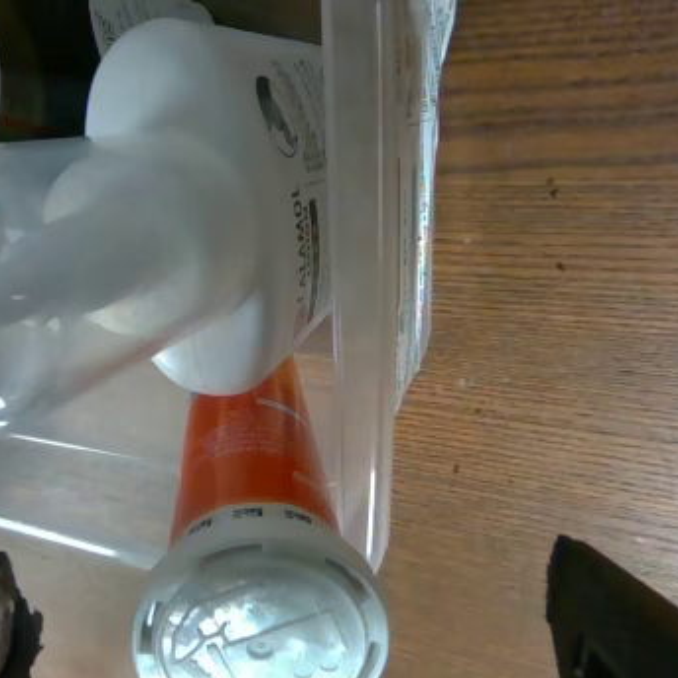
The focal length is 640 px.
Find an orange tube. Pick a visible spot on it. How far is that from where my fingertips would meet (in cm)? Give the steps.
Where the fingertips would meet: at (255, 588), depth ≈ 9.5 cm
Orange tube: at (251, 452), depth ≈ 10.5 cm
Forward = object depth − fingertip depth = 10.5 − 9.5 = 1.0 cm
Right of the fingertips ≈ -0.1 cm
Down from the fingertips ≈ -1.9 cm
Straight-line distance = √(forward² + right² + down²) = √(1.0² + (-0.1)² + (-1.9)²) = 2.1 cm
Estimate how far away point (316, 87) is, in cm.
11.7
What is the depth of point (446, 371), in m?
0.197
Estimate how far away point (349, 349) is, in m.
0.099
